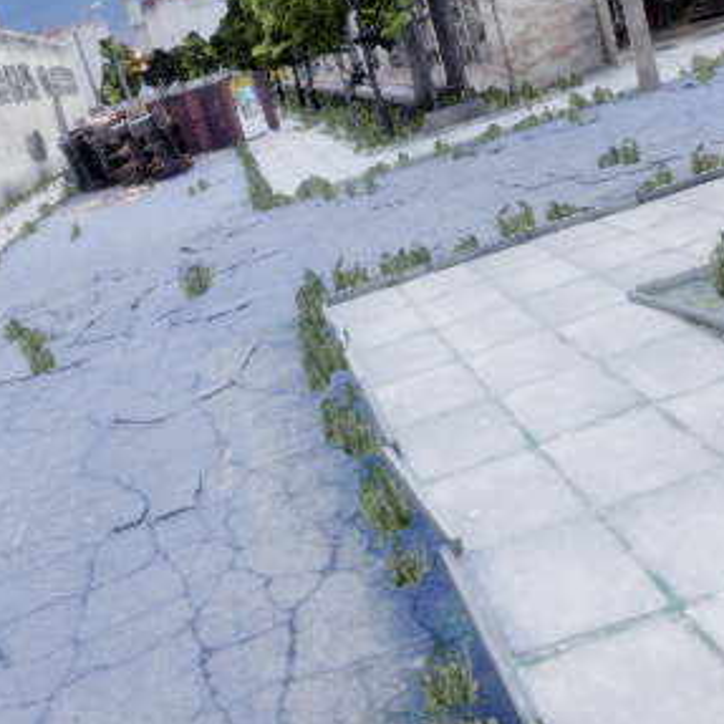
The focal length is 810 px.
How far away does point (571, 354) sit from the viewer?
7.98m

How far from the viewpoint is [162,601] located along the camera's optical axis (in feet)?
20.4

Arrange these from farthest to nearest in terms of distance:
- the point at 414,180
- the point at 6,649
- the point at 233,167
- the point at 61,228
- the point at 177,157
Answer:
the point at 177,157 > the point at 233,167 > the point at 61,228 > the point at 414,180 > the point at 6,649

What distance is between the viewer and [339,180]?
19549 mm

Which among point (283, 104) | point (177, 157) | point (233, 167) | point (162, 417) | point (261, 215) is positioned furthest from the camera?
point (283, 104)

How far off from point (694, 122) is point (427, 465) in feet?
38.0

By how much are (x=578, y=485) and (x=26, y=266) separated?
19410 mm

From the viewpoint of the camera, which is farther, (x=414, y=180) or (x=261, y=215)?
(x=261, y=215)

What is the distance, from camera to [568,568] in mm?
5346

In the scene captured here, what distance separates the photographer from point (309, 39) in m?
22.3

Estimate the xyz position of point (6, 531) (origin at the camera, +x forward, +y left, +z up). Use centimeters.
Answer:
(788, 338, -153)

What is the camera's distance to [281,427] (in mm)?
8262

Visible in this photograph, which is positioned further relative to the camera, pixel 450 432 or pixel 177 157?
pixel 177 157

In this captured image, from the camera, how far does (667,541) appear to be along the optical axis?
17.6ft

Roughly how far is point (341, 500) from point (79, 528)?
2.53 meters

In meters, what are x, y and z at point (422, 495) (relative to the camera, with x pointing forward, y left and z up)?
(6.26, -0.42, -0.92)

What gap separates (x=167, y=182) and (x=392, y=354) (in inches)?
955

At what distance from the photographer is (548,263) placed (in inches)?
410

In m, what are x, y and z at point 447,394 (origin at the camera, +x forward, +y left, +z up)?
(7.92, -0.79, -0.24)

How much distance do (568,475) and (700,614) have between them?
157 cm

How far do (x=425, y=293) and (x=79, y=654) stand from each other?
20.3 ft

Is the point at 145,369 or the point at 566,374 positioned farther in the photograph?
the point at 145,369

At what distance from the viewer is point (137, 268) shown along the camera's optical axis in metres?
17.3
